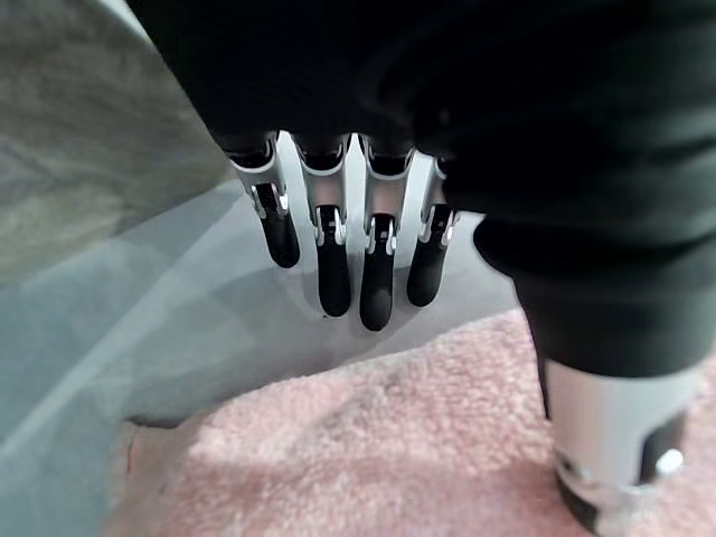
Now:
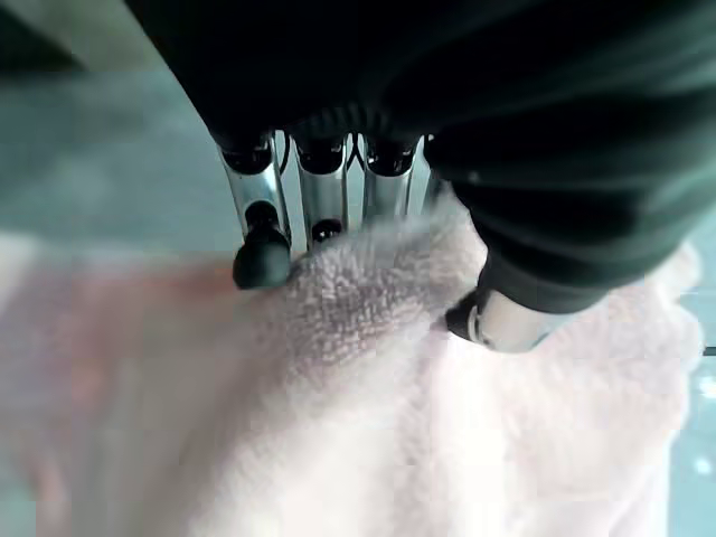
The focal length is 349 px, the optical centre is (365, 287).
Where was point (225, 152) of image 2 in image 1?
on the gripper
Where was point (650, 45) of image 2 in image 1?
on the gripper
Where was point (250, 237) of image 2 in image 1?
moved
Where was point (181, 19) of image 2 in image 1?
on the gripper
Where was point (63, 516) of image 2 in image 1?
out of view
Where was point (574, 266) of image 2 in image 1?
on the gripper
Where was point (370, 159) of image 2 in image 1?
on the gripper
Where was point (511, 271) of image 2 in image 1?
on the gripper
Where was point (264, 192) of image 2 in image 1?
moved
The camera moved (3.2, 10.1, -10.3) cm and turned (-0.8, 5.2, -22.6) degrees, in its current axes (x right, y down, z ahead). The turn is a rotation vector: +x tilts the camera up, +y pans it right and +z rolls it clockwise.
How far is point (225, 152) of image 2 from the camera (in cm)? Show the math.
Match in image 1: it moves with the camera, so can't triangulate
Estimated depth ≈ 12.1 cm
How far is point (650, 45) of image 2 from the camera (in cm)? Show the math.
Match in image 1: it moves with the camera, so can't triangulate
Estimated depth ≈ 3.7 cm
